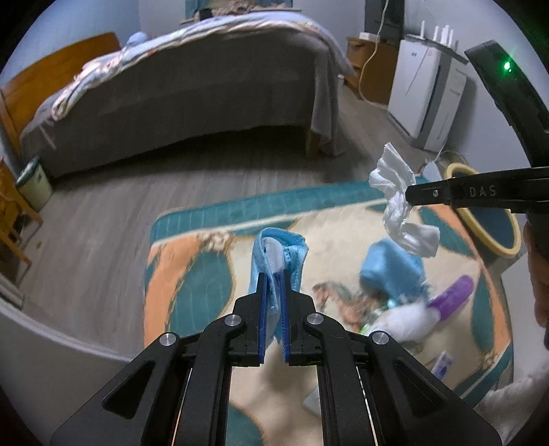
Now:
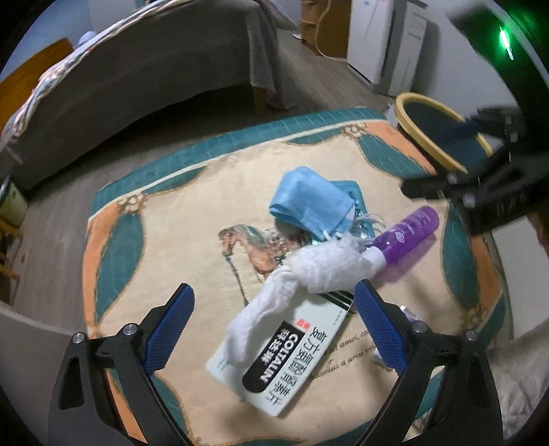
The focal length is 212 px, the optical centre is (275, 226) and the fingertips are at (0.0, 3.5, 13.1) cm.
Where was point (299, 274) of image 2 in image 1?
[392, 329]
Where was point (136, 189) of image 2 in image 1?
[220, 226]
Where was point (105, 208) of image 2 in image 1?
[181, 238]
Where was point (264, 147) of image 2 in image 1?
[349, 210]
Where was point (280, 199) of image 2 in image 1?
[373, 268]
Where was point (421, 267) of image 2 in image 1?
[458, 321]
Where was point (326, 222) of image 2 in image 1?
[403, 287]
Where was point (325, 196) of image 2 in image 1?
[405, 267]
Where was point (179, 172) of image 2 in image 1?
[270, 219]
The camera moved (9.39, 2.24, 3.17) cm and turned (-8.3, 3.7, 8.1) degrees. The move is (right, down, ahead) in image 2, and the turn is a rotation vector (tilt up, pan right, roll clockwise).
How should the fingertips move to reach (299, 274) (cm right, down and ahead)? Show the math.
Match in image 1: (392, 329)
Lens distortion: too large to triangulate
Estimated depth ≈ 14.8 cm
Right of the camera = (x - centre x) · depth / focal length = (299 - 275) · 14.8 / 212 = 1.7 cm
Down from the camera = (y - centre y) · depth / focal length = (274 - 226) · 14.8 / 212 = 3.4 cm
From the fingertips = (right, down, depth) - fingertips = (1.7, 3.4, 14.8) - (0.0, 3.5, 13.1) = (1.7, -0.1, 1.7) cm
Between the fingers? no
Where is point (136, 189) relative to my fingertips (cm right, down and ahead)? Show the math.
Match in image 1: (220, 226)
Lens distortion: too large to triangulate
Estimated depth ≈ 23.9 cm
Right of the camera ≈ -18.8 cm
Down from the camera ≈ -5.1 cm
From the fingertips = (right, down, depth) - fingertips = (-18.8, -5.1, 23.9) - (0.0, 3.5, 13.1) = (-18.8, -8.6, 10.8) cm
Between the fingers? no
